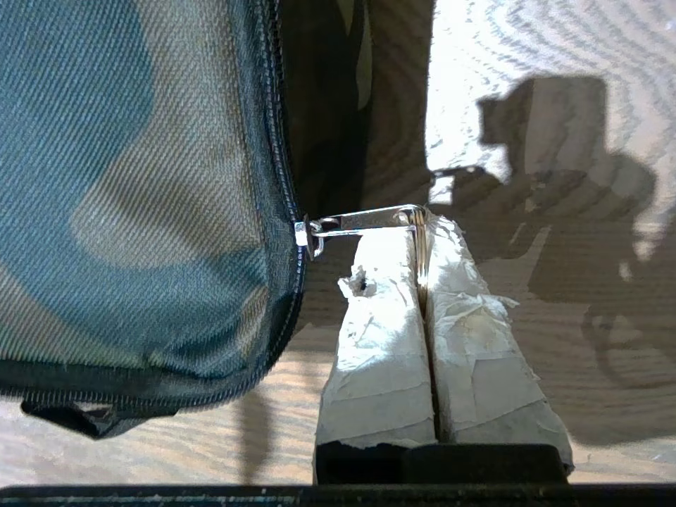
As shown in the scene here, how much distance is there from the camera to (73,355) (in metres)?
0.14

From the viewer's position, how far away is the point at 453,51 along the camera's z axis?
0.778 ft

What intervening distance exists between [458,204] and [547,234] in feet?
0.18

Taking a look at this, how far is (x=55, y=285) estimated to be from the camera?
13.2 cm

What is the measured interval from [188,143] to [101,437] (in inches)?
14.24

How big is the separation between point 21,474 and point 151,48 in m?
0.48

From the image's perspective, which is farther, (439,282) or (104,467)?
(104,467)

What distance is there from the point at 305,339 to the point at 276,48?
235mm

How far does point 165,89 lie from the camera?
10.3cm

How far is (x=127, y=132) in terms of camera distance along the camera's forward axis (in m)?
0.11

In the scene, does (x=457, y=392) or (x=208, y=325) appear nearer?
(x=457, y=392)

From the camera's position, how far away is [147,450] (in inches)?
15.22

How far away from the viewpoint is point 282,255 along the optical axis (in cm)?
12.1

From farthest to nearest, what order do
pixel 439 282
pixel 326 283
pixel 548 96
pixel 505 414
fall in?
pixel 326 283
pixel 548 96
pixel 439 282
pixel 505 414

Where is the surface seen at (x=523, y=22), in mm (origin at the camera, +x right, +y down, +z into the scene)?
(95, -119, 225)

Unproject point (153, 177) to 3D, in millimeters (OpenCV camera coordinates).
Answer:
(-44, -18, 113)

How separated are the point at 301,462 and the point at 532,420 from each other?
317 millimetres

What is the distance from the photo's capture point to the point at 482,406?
0.07 metres

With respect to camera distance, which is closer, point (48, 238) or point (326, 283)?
point (48, 238)

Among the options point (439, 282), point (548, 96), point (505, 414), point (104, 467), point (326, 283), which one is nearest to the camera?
point (505, 414)

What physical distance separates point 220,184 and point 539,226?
20.2 centimetres

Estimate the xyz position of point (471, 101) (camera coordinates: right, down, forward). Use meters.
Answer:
(0.073, -0.083, 0.242)

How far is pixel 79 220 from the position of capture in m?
0.12
